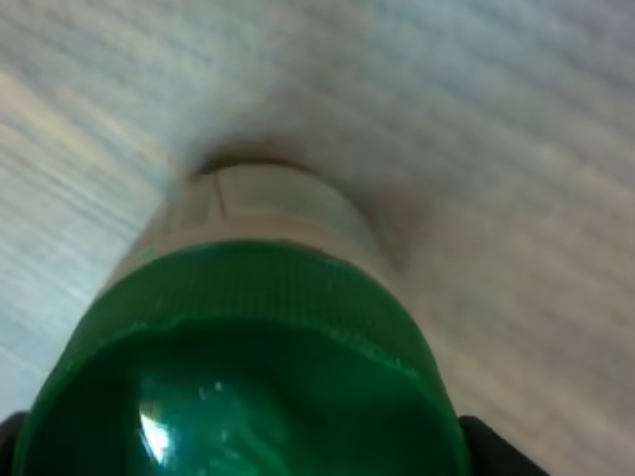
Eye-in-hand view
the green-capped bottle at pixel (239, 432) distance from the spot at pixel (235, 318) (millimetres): 16
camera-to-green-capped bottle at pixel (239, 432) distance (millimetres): 73
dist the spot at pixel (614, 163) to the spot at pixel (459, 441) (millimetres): 106
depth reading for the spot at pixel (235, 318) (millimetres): 68
